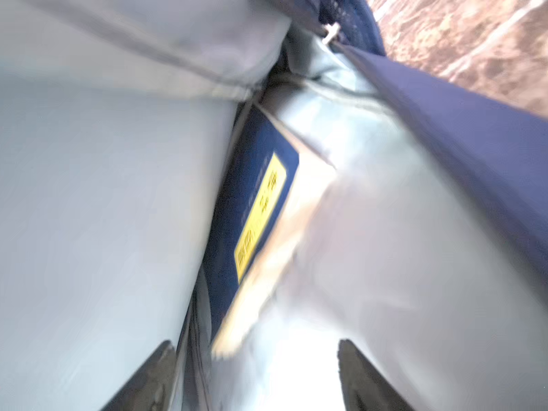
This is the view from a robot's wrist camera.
Operator: which of point (484,95) and point (333,346) does the camera see from farther away
Robot: point (333,346)
Operator: how far away is point (526,71) from the camera in this shot
Give it in m. Digits only.
Robot: 0.116
Operator: Order point (417,62) and point (499,40) by distance to the camera: which is closest?
Robot: point (499,40)
Operator: How far does the camera sit from point (378,367)? Give it in m. Digits only.
Robot: 0.129
